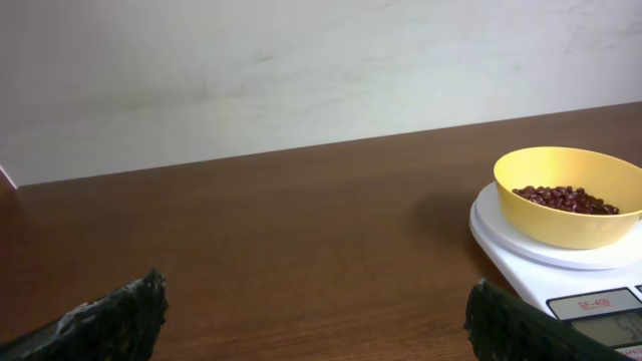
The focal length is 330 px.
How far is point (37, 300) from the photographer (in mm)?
347

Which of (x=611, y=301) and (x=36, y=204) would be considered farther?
(x=36, y=204)

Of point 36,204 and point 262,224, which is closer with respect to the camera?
point 262,224

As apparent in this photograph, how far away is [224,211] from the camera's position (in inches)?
18.20

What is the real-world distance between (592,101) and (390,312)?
63.7 centimetres

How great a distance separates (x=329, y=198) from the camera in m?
0.462

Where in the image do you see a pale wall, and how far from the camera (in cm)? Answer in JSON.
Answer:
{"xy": [300, 69], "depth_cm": 56.2}

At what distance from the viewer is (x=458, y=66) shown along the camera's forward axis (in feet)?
1.893

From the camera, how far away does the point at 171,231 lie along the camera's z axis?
1.418 feet

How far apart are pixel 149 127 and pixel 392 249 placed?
485 millimetres

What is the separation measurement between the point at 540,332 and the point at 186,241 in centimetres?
40.8

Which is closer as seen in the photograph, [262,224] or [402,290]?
[402,290]

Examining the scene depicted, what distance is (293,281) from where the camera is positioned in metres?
0.332

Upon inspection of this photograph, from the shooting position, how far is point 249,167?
57.7cm

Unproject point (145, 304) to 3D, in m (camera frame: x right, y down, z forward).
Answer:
(-0.046, 0.032, 0.085)

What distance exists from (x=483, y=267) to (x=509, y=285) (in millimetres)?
28

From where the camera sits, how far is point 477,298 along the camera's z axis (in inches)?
3.73

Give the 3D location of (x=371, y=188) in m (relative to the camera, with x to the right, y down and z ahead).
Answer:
(0.072, 0.010, 0.474)
